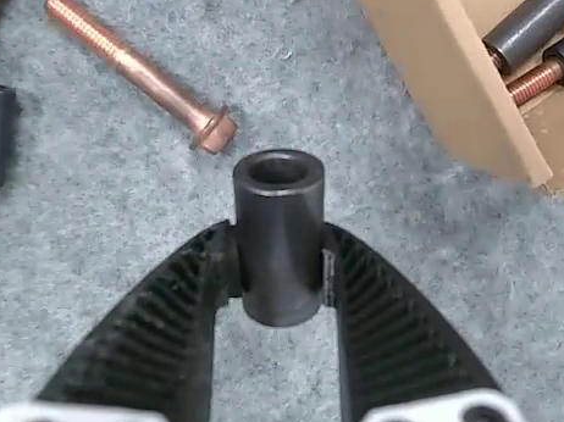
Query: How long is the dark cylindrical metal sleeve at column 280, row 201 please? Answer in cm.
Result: 4.2cm
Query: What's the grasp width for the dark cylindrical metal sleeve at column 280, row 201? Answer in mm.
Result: 19mm
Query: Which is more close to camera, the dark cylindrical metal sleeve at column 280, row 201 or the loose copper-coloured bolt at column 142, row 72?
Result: the dark cylindrical metal sleeve
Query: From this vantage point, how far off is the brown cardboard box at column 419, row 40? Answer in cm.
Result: 17.4cm
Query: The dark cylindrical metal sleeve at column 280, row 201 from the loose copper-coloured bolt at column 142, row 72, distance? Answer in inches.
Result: 3.9in
